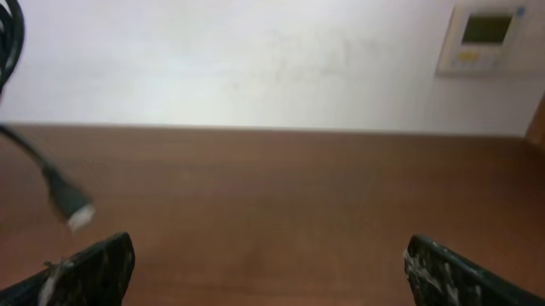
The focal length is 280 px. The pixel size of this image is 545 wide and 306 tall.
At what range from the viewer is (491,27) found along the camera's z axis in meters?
0.516

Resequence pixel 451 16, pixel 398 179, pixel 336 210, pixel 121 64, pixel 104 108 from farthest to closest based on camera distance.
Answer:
pixel 104 108, pixel 121 64, pixel 451 16, pixel 398 179, pixel 336 210

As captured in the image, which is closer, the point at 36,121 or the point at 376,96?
the point at 376,96

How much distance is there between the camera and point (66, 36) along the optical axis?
21.56 inches

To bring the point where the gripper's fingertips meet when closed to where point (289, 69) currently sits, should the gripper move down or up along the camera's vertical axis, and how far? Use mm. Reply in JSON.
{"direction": "up", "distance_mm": 205}

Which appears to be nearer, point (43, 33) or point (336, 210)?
point (336, 210)

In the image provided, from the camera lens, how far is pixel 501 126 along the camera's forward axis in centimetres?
61.8

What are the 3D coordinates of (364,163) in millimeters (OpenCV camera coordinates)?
(173, 22, 506)

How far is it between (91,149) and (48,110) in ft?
0.658

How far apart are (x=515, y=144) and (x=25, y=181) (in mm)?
931

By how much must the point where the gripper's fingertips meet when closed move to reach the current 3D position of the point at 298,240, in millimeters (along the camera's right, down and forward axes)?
(35, 73, 242)

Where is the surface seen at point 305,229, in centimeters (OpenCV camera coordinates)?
(4.5, 10.0, 35.2)

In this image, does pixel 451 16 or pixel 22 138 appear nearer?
pixel 451 16

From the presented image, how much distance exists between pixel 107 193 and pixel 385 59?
1.828 ft

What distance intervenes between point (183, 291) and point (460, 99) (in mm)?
642

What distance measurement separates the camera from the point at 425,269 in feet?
0.274

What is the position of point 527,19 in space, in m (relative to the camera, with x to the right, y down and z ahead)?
(0.479, -0.246, 0.512)

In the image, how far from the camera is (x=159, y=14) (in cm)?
52.7

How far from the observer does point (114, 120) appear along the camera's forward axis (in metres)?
0.629

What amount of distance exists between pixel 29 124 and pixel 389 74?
0.810 m

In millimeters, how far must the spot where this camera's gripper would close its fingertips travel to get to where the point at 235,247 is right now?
246

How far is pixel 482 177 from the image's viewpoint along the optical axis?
1.551ft

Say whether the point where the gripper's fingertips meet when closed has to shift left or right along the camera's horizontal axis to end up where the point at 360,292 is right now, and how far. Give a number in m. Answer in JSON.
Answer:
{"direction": "right", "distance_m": 0.091}

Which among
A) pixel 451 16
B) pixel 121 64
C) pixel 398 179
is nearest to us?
pixel 398 179

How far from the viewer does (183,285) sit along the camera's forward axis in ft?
0.919

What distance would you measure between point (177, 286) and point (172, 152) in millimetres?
300

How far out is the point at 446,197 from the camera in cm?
41.9
